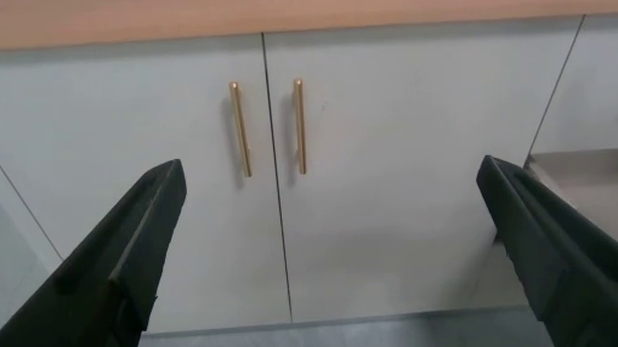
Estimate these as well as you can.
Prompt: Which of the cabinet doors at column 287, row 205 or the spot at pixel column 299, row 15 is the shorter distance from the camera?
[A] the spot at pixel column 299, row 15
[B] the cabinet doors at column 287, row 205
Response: [A]

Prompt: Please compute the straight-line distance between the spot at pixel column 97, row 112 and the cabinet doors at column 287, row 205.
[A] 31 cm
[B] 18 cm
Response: [A]

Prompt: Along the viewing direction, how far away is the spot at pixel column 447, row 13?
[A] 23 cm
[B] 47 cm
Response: [B]

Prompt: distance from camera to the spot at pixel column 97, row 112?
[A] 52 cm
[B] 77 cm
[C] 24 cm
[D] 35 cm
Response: [A]

